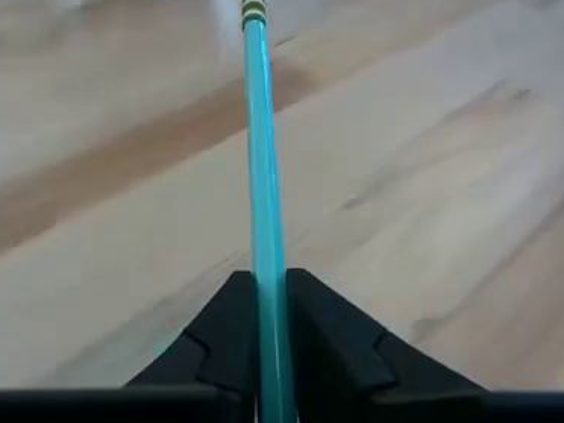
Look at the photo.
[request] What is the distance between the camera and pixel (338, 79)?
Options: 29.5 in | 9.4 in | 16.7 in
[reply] 9.4 in
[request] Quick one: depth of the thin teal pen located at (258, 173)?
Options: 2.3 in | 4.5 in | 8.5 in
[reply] 4.5 in
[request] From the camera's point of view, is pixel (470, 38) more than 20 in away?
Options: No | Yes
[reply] No
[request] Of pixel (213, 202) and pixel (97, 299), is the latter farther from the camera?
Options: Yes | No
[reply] No
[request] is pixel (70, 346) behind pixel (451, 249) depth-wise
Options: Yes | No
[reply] No
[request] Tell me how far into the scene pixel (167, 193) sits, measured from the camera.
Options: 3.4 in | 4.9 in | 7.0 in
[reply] 7.0 in
